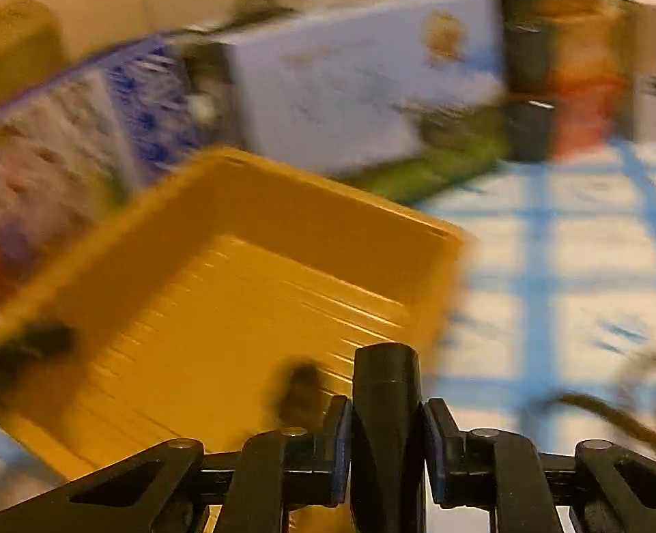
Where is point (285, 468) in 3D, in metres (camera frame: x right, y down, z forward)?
(-0.008, 0.034, 0.082)

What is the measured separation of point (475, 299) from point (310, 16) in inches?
10.52

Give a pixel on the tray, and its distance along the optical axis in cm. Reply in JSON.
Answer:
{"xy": [225, 280], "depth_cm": 37.4}

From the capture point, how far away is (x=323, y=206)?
0.37m

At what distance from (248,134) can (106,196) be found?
0.413 feet

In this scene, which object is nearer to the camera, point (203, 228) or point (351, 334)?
point (351, 334)

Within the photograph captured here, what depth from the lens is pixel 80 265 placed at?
11.04 inches

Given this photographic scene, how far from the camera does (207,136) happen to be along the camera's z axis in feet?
1.60

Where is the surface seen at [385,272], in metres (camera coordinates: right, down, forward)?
(0.041, 0.004, 0.368)

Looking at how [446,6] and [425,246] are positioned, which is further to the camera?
[446,6]

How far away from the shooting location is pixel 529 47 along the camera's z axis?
46.9cm

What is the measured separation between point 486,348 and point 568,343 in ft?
0.18

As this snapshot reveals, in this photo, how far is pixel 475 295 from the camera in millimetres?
359

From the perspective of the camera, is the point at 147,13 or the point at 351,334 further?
the point at 147,13

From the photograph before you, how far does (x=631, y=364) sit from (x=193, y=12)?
1.40 meters

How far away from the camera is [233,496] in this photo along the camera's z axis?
0.07 metres

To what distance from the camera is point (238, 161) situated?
1.241ft

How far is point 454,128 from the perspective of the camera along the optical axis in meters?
0.48
